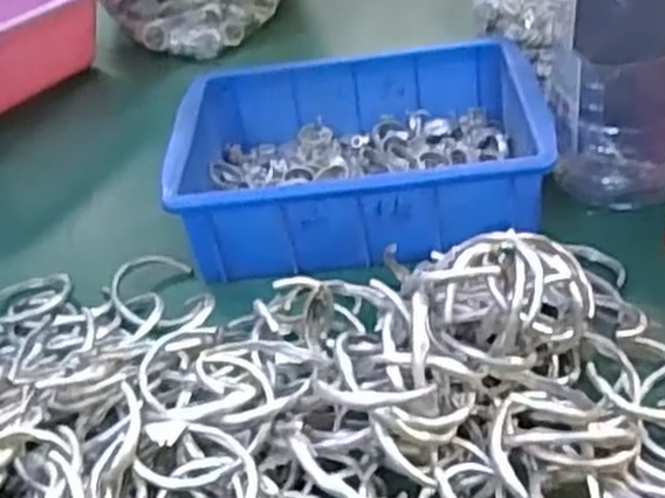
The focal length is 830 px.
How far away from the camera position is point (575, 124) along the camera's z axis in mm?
540

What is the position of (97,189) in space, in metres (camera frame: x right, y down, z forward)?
(-0.191, -0.048, 0.686)

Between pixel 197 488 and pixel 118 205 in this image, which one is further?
pixel 118 205

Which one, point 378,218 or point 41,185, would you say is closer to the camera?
point 378,218

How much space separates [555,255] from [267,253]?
0.194 metres

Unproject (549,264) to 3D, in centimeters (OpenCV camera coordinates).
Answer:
(10.7, 0.8, 40.7)

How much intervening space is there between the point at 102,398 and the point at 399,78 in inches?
13.27

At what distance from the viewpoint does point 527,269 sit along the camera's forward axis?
0.369 meters

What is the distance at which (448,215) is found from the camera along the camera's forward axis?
51.2cm

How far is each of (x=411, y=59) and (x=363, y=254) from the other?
0.175m

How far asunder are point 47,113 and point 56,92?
4.0cm

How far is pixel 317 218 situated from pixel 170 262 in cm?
11.4

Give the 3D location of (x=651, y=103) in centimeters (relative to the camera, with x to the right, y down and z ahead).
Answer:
(20.5, -9.4, 52.9)

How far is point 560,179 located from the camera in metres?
0.566

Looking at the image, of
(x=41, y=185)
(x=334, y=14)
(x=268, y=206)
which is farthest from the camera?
(x=334, y=14)

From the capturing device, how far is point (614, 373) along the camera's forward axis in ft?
1.418

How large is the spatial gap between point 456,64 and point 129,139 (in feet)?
0.978

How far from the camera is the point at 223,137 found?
0.644 metres

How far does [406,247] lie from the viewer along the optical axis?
520 mm

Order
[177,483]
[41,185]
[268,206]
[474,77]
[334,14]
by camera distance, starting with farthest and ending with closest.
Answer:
[334,14] → [41,185] → [474,77] → [268,206] → [177,483]

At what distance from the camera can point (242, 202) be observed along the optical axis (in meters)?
0.509

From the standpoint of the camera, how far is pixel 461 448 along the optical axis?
39.0 centimetres
